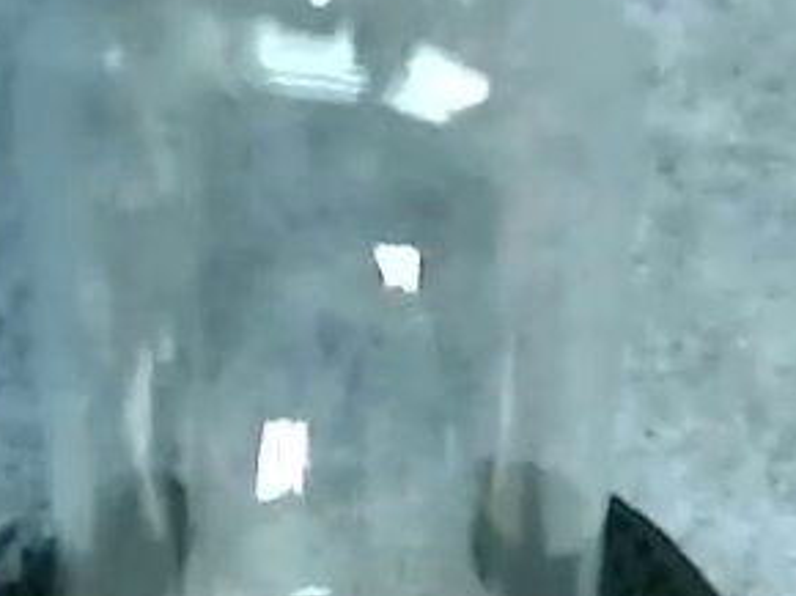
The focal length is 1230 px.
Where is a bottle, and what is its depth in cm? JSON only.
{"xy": [322, 97], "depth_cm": 9.7}
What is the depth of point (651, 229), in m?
0.106
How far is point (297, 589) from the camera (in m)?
0.113
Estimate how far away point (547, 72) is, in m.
0.100
